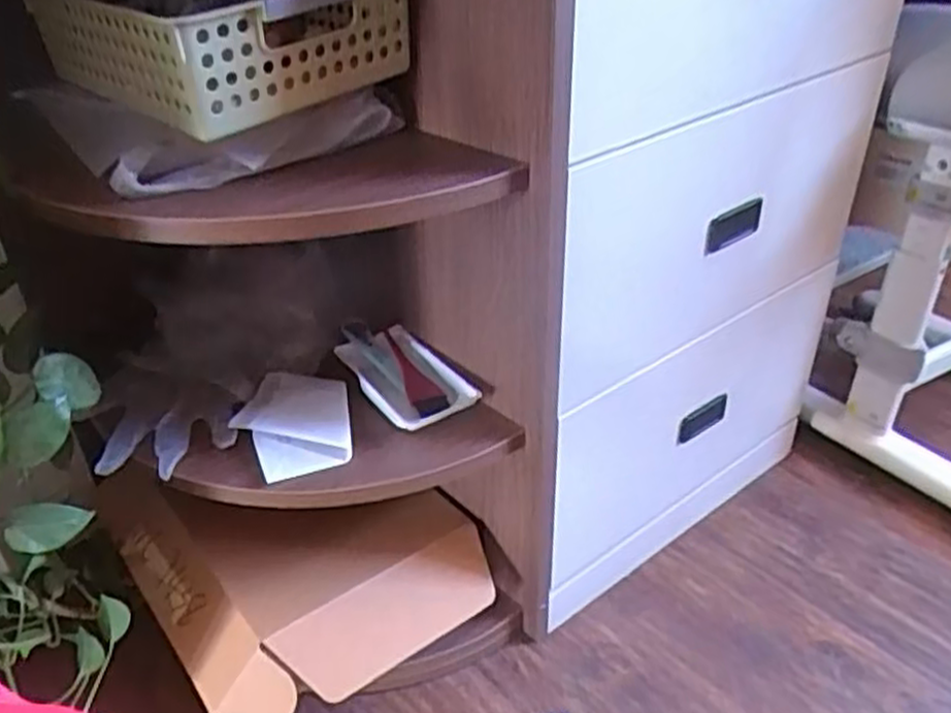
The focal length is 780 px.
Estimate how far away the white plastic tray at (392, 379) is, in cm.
75.9
